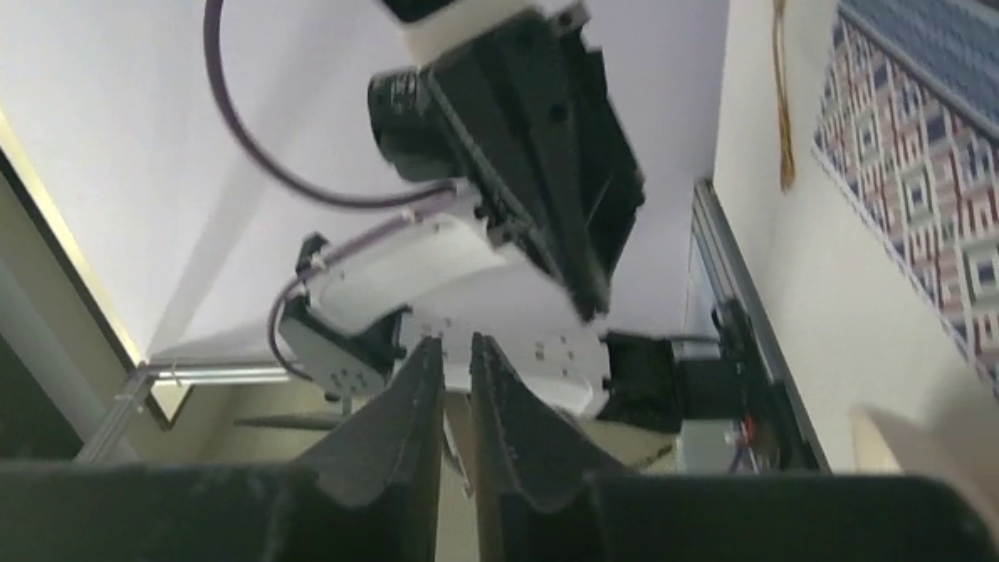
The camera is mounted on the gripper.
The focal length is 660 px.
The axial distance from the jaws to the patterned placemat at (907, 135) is 17.3 cm.
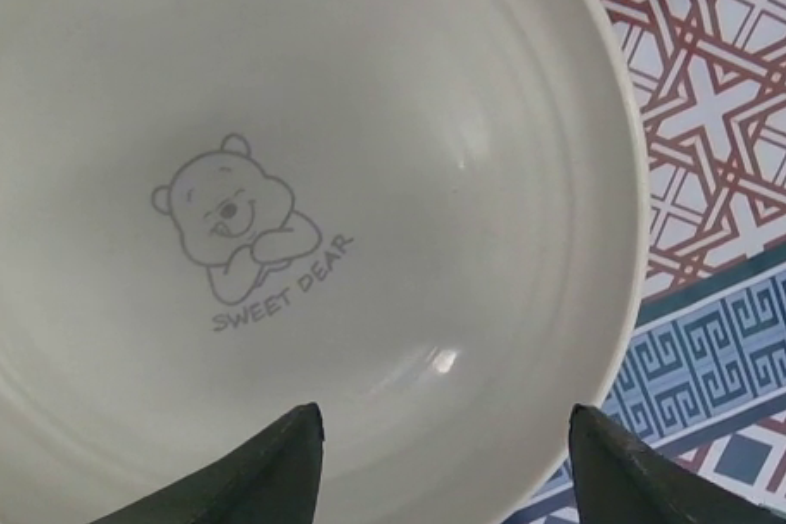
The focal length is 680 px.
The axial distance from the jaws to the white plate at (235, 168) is 6.0 cm.
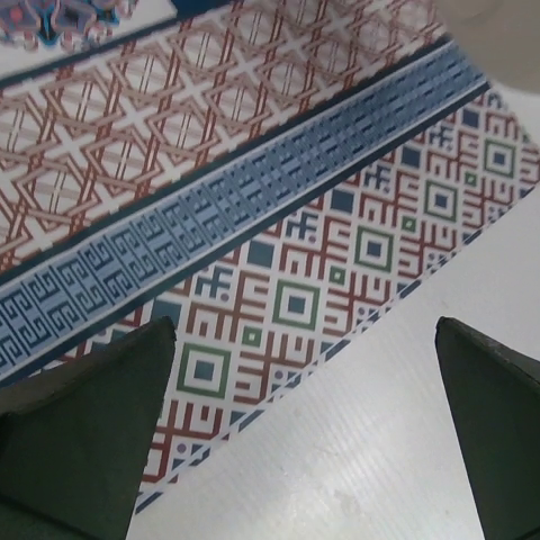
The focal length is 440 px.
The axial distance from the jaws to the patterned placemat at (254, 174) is 13.0 cm.
